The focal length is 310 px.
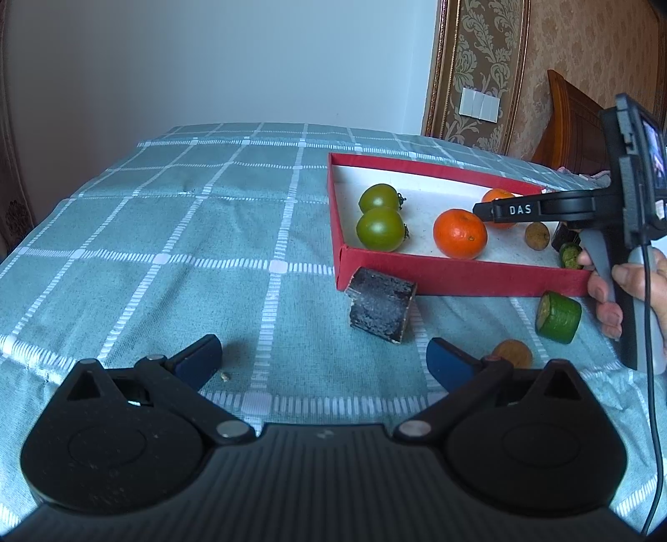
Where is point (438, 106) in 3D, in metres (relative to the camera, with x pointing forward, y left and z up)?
(0.774, -0.333, 0.456)

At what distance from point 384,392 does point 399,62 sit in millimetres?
916

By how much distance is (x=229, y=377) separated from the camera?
0.468ft

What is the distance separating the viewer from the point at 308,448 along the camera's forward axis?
54mm

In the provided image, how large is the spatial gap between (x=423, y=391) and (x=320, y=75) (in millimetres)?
825

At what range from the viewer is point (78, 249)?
8.30 inches

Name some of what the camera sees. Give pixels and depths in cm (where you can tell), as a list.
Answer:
- small brown fruit (513, 353)
- brown round fruit (537, 236): 26.0 cm
- tangerine (460, 234): 22.1 cm
- red box (459, 277): 19.1 cm

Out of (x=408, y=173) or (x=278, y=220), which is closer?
(x=278, y=220)

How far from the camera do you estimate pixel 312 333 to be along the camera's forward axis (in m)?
0.17

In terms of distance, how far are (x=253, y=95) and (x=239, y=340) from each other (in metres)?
0.75

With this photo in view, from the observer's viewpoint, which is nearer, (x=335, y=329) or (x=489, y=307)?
(x=335, y=329)

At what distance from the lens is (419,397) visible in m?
0.14

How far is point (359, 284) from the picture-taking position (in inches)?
6.29

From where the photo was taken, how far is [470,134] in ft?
2.83

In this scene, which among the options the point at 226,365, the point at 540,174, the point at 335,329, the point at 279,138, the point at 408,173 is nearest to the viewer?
the point at 226,365

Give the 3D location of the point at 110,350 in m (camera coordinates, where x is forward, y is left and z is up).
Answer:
(0.139, 0.119, -0.048)

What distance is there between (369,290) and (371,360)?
3.8cm

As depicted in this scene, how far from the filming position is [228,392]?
13.5 centimetres
